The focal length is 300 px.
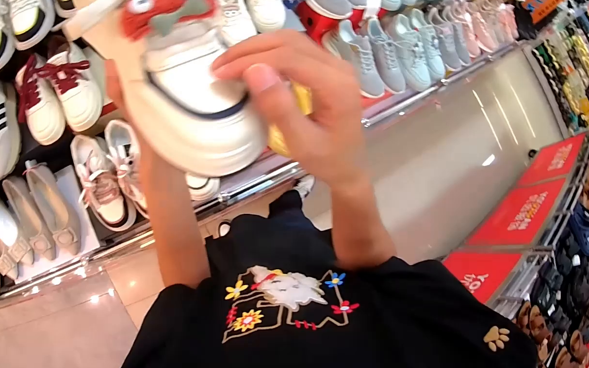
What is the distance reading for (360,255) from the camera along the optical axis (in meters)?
0.357

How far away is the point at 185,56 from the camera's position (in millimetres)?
163

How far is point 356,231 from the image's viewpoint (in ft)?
0.986

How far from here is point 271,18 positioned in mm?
614

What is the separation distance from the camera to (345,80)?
0.171 m

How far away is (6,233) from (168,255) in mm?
546

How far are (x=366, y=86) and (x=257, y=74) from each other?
2.241 feet

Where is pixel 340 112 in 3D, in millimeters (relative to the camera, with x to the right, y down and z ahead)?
(28, -43, 176)

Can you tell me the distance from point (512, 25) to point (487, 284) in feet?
4.094

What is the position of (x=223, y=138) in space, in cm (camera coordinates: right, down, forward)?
(-4.3, -2.7, 17.6)

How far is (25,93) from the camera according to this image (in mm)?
394

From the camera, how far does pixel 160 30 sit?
0.136m

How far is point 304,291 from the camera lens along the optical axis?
340 millimetres

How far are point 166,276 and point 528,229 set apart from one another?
1.802m

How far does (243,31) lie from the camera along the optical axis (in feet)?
1.925

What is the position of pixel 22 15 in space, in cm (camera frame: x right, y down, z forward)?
(-54.5, -32.7, 33.6)
